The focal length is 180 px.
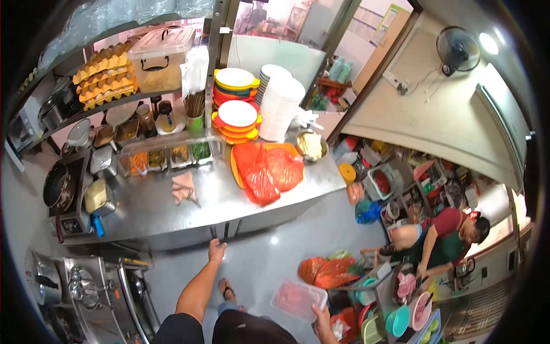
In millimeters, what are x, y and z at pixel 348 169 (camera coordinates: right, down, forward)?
(874, -98, 1821)

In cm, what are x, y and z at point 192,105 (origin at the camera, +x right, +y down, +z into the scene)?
(-39.0, -36.4, 77.0)

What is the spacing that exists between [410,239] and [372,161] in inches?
43.33

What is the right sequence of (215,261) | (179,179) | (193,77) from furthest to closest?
1. (179,179)
2. (215,261)
3. (193,77)

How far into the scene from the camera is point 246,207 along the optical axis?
77.7 cm

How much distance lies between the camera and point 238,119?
0.772m

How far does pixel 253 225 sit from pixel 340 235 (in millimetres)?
911

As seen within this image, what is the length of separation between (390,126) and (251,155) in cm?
137.6

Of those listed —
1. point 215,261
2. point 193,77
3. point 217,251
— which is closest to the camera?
point 193,77

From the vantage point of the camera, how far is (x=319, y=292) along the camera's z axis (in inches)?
21.83

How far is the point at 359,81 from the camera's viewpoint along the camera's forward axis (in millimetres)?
1973

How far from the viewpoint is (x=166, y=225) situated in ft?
2.079

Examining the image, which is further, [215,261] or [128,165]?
[128,165]

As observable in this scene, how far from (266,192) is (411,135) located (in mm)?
1419

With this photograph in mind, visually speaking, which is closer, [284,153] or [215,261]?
[215,261]

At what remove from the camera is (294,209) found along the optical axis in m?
1.575

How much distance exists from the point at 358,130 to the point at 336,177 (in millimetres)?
1010

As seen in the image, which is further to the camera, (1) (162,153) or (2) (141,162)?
(1) (162,153)

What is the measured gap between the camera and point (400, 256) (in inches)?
40.06

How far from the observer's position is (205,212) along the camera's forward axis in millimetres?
719

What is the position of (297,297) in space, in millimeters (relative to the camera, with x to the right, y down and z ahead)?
(112, 483, 585)

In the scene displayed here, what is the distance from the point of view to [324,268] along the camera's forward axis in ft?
4.202

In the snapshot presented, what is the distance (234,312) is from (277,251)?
87.5 centimetres
